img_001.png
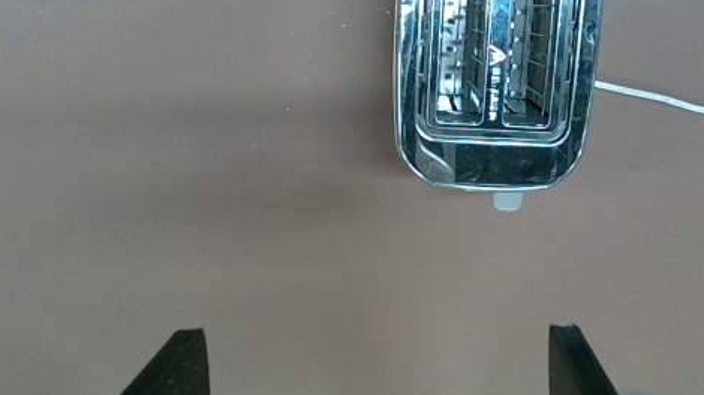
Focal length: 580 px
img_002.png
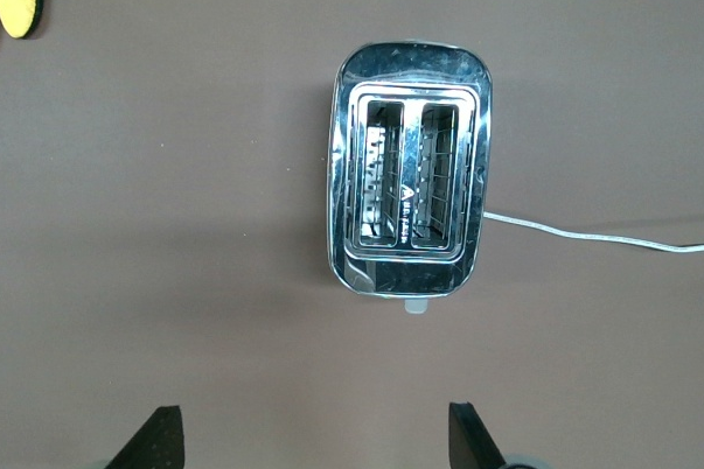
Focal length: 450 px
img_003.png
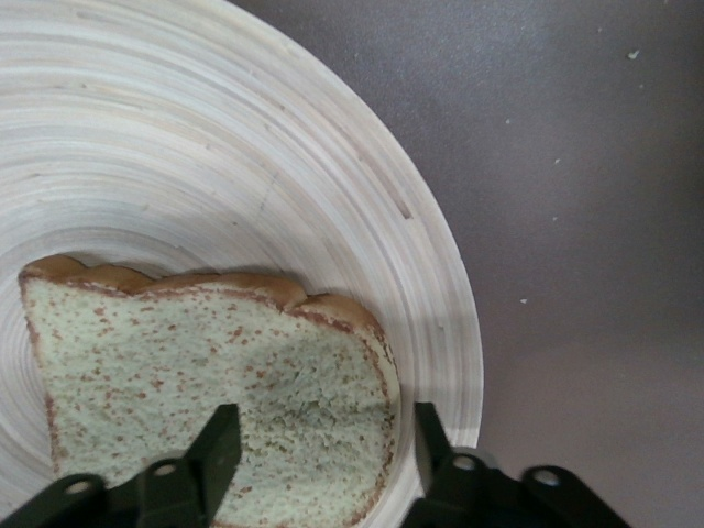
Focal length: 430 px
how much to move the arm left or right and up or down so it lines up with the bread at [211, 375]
Left: 44 mm, up: 18 mm.
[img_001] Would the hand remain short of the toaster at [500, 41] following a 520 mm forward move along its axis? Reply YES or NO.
NO.
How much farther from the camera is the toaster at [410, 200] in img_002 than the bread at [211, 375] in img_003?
281 mm.
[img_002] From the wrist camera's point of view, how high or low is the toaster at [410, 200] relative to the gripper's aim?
Up: 74 mm.
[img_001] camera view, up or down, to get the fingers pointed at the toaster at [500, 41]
Up.
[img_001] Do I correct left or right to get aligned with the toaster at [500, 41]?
Right.
